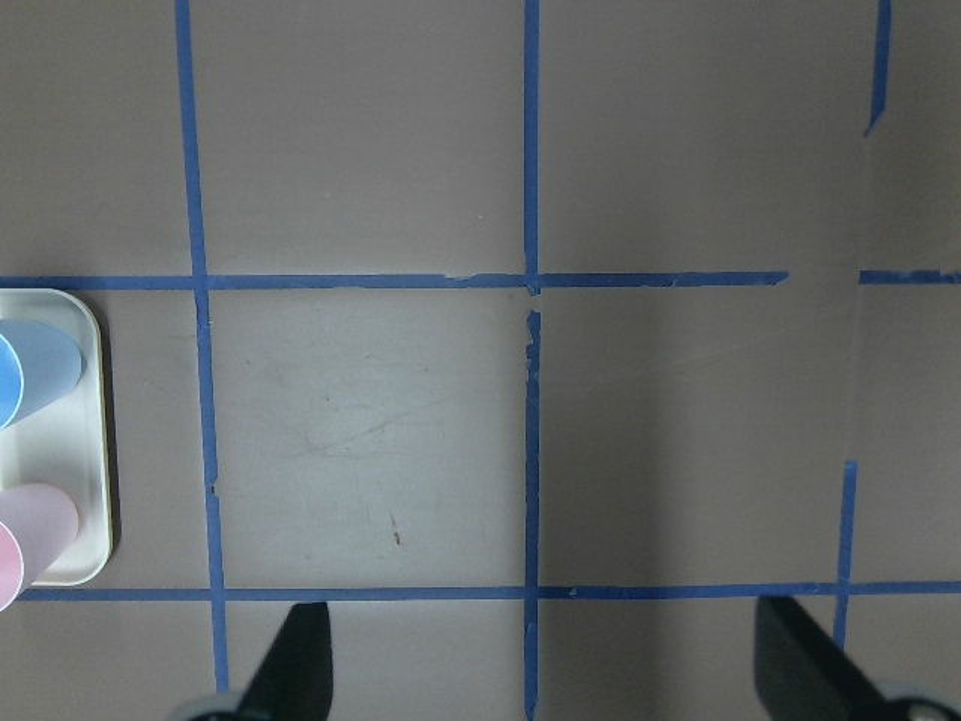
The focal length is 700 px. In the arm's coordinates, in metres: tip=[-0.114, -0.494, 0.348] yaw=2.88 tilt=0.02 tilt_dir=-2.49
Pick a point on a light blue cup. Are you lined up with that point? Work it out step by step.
Light blue cup: at (41, 364)
Spot straight below the gripper: (498, 394)
Gap right in the picture ≈ -0.296 m
Gap up in the picture ≈ 0.034 m
Picture right, in the arm's axes = (cos(yaw), sin(yaw)) = (cos(2.88), sin(2.88)) = (-0.966, 0.259)
Picture up, in the arm's axes = (-sin(yaw), cos(yaw)) = (-0.259, -0.966)
Move = gap right * picture right + gap up * picture up = -0.296 * (-0.966, 0.259) + 0.034 * (-0.259, -0.966) = (0.277, -0.110) m
Goal = tip + move = (-0.114, -0.494) + (0.277, -0.110) = (0.163, -0.604) m
Distance to move = sqrt(0.277^2 + (-0.110)^2) = 0.298 m
Lined up (within 0.02 m)? 0.298 >= 0.02, so no
